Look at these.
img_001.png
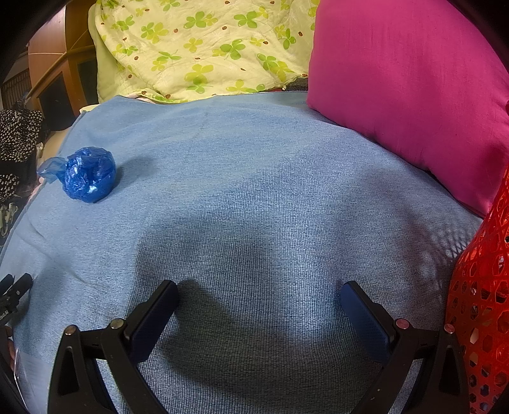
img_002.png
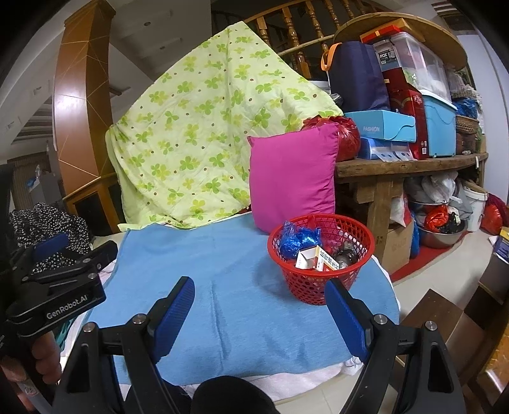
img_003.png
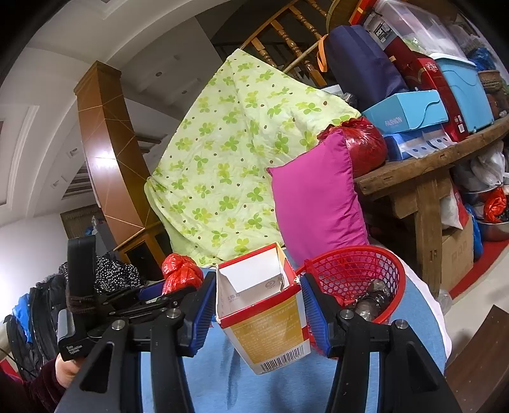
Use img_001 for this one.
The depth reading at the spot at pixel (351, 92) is 7.3 in.
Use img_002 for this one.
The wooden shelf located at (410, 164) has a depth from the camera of 22.1 in.
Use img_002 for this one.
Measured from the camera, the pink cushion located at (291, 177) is 21.9 in away.
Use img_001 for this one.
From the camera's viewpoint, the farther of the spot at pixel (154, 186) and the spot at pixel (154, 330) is the spot at pixel (154, 186).
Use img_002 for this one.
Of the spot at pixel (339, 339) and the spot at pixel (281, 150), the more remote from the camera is the spot at pixel (281, 150).
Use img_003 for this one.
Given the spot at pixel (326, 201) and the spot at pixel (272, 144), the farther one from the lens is the spot at pixel (272, 144).
